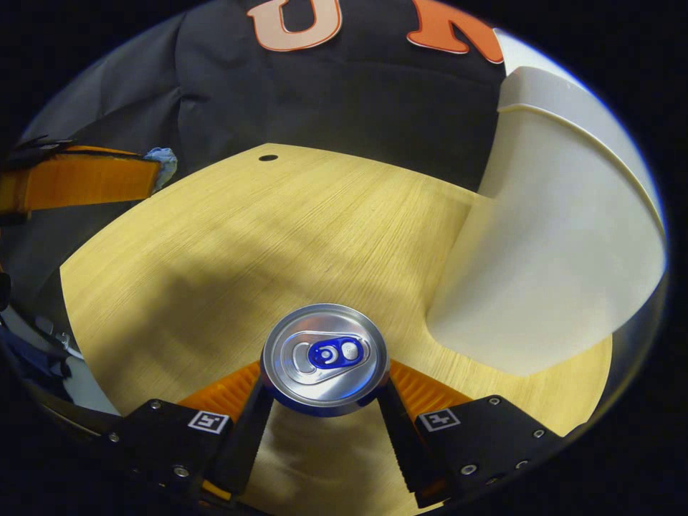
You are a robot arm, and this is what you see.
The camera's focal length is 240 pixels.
The difference in camera distance, the point at (x=255, y=331) minus the blue pop can located at (x=325, y=357), is 11.4 cm.
The depth of the point at (x=437, y=143) is 44.9 cm.
From the viewpoint of this photo, the point at (x=287, y=379) is 9.1 cm away.
In this image, the point at (x=258, y=256) is behind the point at (x=233, y=314) by roughly 6.9 cm.
The distance between the lens and the point at (x=195, y=123) is 50.1 cm.
The point at (x=187, y=409) has a depth from the camera of 5.7 cm.
